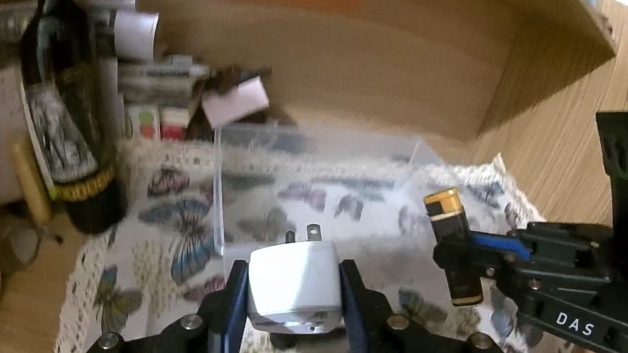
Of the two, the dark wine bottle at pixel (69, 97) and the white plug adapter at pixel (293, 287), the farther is the dark wine bottle.
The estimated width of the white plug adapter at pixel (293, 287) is thirty-five millimetres.
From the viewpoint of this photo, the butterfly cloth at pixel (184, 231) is two hundred forty-nine millimetres away.
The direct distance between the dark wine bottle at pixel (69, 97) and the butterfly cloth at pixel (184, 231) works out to one hundred fifty-eight millimetres.
